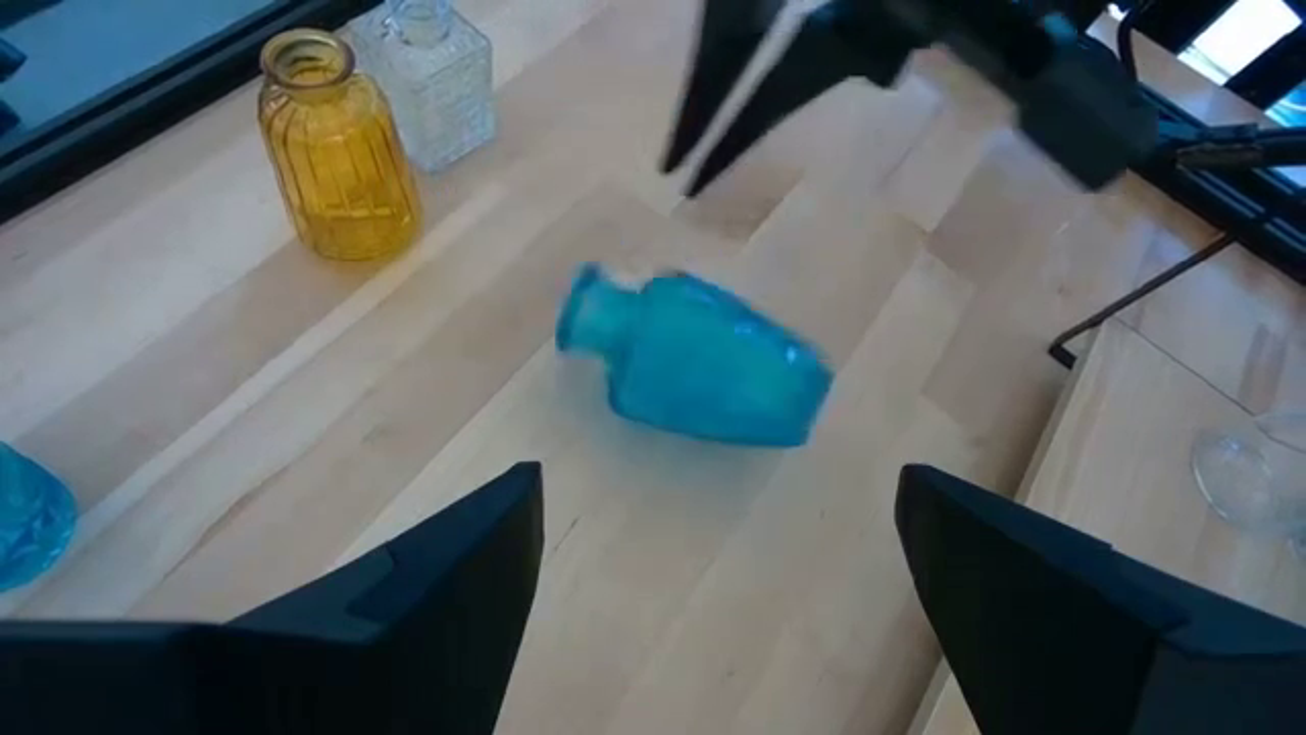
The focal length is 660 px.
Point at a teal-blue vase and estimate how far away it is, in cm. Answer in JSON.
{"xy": [719, 376], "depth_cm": 28.7}
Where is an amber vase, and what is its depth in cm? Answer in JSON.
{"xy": [323, 111], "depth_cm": 28.2}
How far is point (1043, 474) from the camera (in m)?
0.344
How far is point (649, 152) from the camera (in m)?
0.434
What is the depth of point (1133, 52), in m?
0.588
